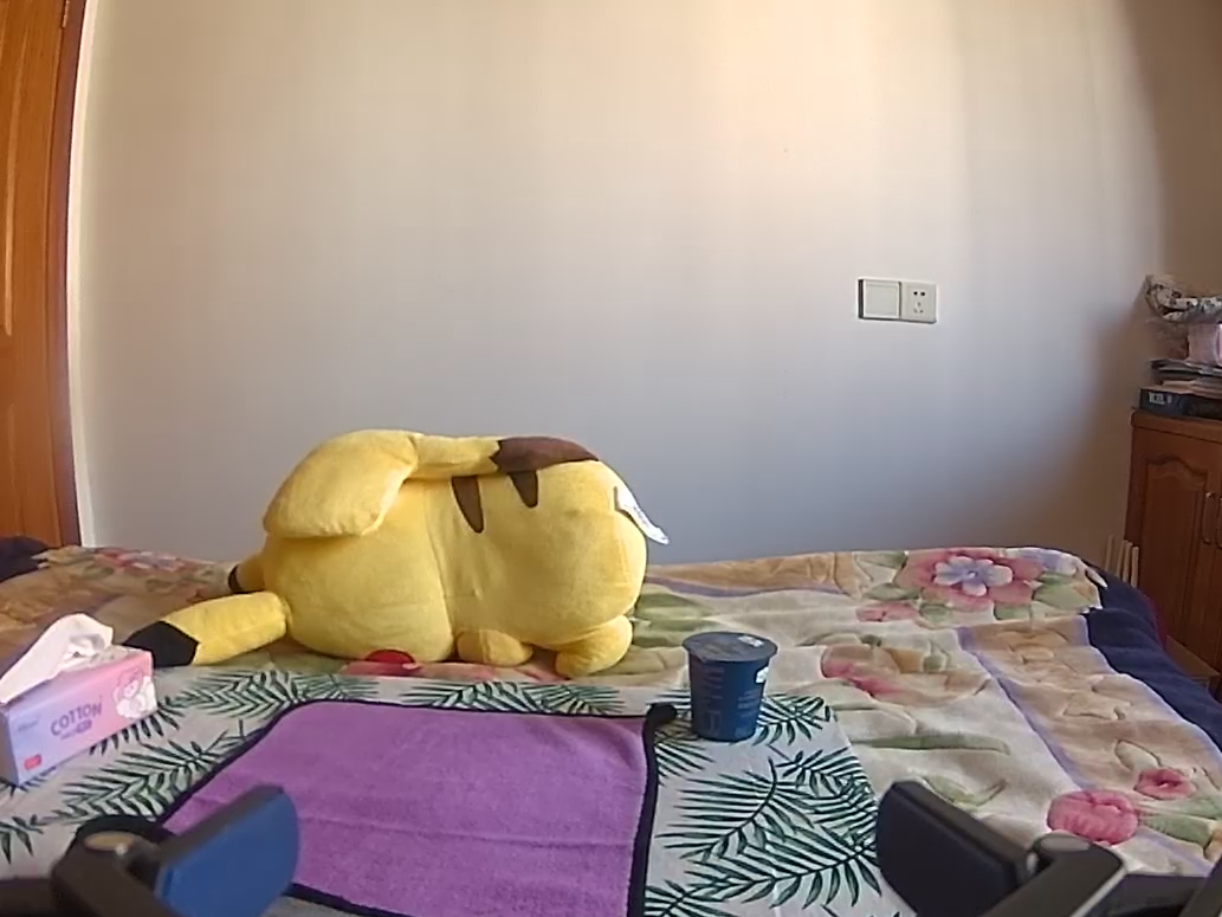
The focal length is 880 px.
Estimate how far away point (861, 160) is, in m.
1.62
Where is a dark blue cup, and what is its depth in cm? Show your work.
Position in the image: (728, 666)
Edges: (730, 632), (730, 741)
Size in pixels = 741 - 632 = 109 px
Real size: about 7.9 cm
Distance = focal length * real size / size in pixels = 880 * 7.9 / 109 = 63.8 cm
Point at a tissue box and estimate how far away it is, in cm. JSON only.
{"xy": [77, 709], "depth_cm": 54.9}
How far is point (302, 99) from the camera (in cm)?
166.8
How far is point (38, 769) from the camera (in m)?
0.51
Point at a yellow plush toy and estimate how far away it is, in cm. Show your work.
Position in the image: (432, 549)
Edges: (394, 650), (400, 431)
Size in pixels = sqrt((400 - 394)^2 + (650 - 431)^2) = 219 px
Real size: about 21.6 cm
Distance = focal length * real size / size in pixels = 880 * 21.6 / 219 = 86.8 cm
